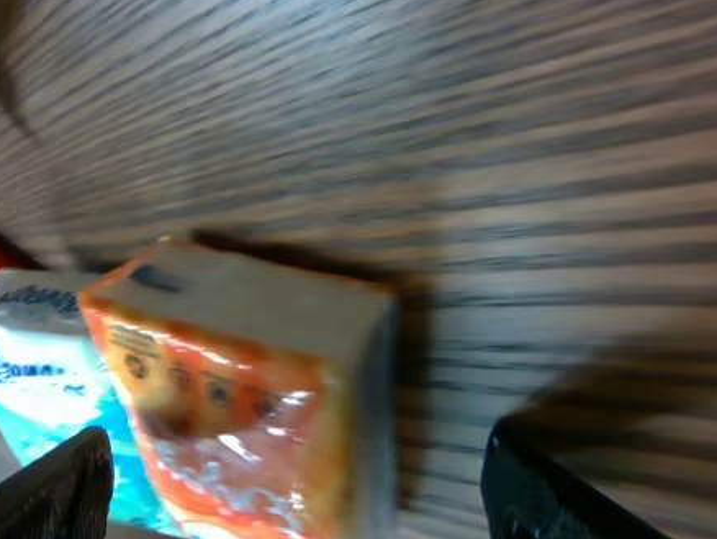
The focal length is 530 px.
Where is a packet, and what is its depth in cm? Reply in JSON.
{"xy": [244, 341], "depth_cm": 7.7}
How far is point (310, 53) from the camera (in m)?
0.07
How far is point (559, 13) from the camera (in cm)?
5.6
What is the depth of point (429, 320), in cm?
8.8
